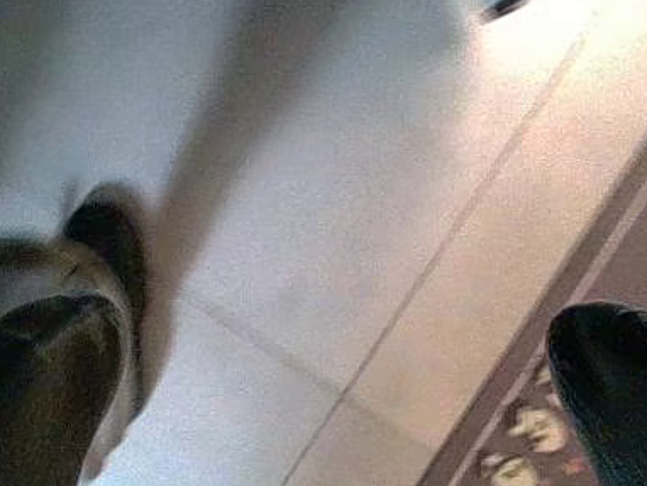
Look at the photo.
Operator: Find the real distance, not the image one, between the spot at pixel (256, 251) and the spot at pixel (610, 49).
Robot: Around 36.7 cm.
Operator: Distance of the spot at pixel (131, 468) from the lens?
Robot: Around 61.3 cm.
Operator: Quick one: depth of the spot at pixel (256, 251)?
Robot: Around 60.8 cm.
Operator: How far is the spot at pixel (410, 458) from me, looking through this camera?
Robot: Around 64.7 cm.
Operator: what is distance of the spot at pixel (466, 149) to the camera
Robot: Around 62.9 cm.
